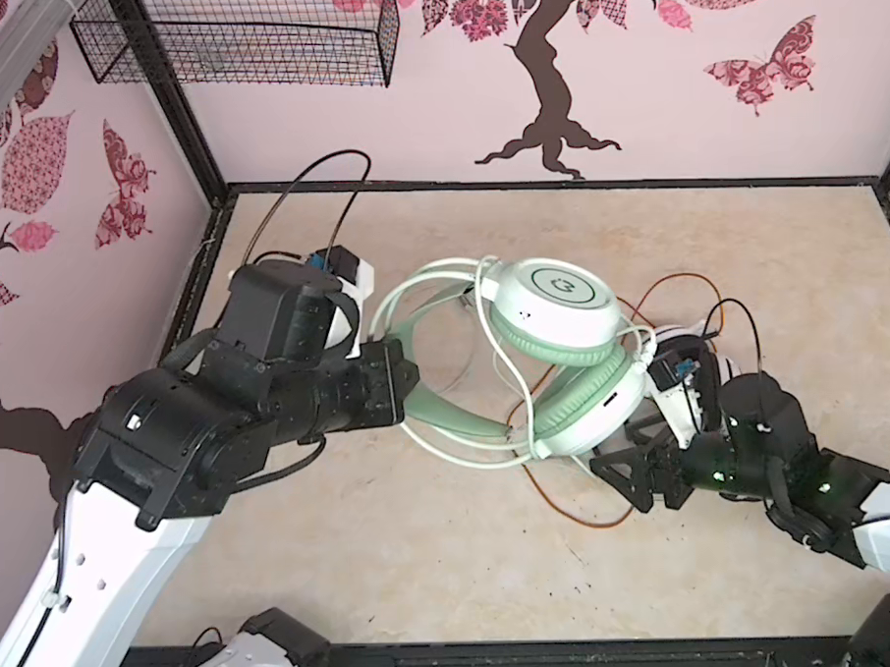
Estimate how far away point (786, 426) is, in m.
0.625
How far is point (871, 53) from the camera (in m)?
1.117
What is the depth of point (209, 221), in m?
1.249
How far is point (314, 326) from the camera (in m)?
0.466
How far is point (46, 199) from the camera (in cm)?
83.8
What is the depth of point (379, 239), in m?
1.176
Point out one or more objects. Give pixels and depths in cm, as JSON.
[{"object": "black wire basket", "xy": [315, 27], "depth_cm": 80.7}]
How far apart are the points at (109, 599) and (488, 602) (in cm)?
51.9
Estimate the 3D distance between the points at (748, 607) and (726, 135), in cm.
73.1
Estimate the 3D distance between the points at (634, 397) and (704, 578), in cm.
41.0
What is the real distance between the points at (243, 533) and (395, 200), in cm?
58.5
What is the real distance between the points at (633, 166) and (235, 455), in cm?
96.0
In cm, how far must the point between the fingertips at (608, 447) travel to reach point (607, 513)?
12.9
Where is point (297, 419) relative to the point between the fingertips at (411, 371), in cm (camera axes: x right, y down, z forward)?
-5.0, 0.4, -17.1
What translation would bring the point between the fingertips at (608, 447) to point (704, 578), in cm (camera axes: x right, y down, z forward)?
11.6, 16.1, 3.2
